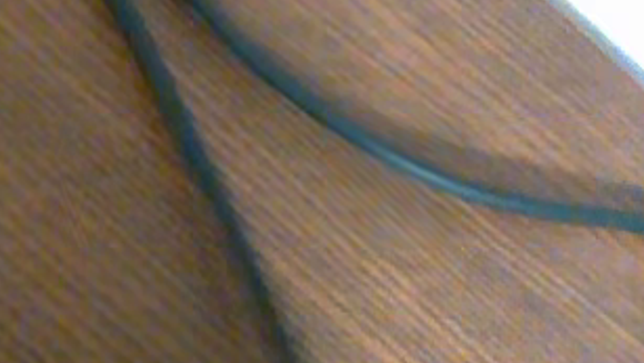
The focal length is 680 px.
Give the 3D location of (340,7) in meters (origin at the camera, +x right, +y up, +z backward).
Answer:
(0.003, 0.031, -0.128)

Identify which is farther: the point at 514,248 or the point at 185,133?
the point at 514,248

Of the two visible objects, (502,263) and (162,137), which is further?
(502,263)

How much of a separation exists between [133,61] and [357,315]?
5.6 cm

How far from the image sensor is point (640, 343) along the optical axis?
13.9 cm

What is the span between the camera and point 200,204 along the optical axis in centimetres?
10.8

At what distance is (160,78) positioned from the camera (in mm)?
109

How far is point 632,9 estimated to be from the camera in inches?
6.04

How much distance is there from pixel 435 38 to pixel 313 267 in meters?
0.05

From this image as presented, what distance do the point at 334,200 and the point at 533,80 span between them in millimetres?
50

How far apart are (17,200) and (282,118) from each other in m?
0.05

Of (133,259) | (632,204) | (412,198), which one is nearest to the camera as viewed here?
(133,259)

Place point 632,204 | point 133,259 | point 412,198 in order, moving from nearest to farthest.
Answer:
point 133,259, point 412,198, point 632,204

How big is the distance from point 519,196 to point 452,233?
0.02m

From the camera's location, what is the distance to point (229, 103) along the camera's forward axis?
114 millimetres

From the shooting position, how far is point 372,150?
123mm

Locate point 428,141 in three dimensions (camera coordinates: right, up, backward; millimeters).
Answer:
(19, 7, -129)

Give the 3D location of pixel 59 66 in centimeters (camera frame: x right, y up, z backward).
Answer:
(-4.1, 1.8, -10.3)

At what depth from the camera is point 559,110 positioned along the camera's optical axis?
0.14m

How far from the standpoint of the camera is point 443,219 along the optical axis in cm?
12.7

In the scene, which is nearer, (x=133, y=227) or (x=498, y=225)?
(x=133, y=227)

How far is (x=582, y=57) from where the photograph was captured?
0.15 m

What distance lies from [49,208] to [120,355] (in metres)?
0.03
